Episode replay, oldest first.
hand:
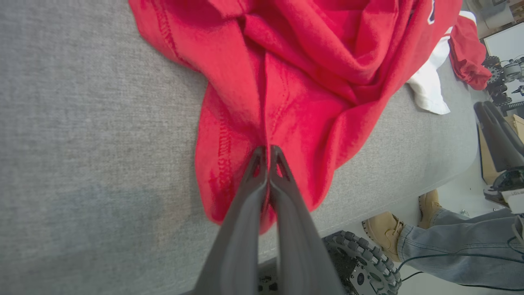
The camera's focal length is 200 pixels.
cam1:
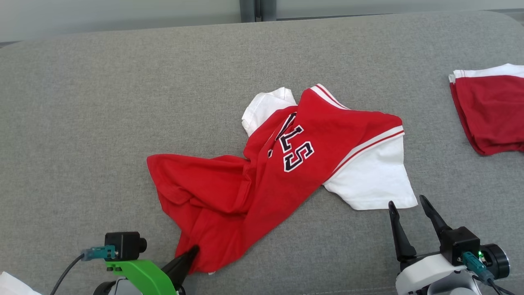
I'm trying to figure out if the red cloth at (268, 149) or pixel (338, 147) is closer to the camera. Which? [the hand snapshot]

The red cloth at (268, 149) is nearer the lens.

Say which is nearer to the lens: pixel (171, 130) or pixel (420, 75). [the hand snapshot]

Pixel (171, 130) is closest.

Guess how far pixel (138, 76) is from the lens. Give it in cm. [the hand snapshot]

Maybe 9.6 centimeters.

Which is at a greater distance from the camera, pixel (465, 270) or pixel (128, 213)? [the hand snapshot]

Pixel (465, 270) is farther.

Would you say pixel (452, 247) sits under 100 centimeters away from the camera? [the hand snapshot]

Yes.

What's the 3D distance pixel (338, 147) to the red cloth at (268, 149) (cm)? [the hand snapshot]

I'd say 6.3 centimeters.

